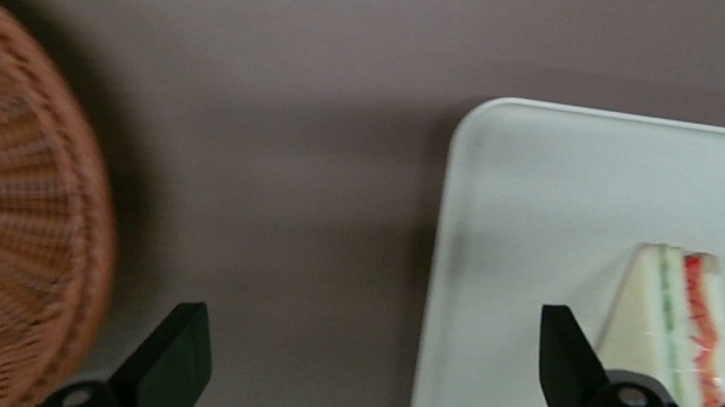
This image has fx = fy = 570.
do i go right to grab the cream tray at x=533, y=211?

yep

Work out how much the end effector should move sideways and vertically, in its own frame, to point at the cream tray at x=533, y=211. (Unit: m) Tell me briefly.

Move 0.083 m to the right and 0.028 m down.

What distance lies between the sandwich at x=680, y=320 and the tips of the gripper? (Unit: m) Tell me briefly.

About 0.235 m from the sandwich at x=680, y=320.

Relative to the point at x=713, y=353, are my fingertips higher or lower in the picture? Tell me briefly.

The fingertips are higher in the picture.

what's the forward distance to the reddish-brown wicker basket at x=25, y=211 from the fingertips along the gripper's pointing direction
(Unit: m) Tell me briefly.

Around 0.163 m to go.

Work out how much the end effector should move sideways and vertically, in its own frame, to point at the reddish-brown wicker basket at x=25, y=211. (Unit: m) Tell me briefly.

Move 0.218 m to the left and 0.022 m down.

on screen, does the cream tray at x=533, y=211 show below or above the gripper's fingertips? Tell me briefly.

The cream tray at x=533, y=211 appears above the gripper's fingertips in the image.

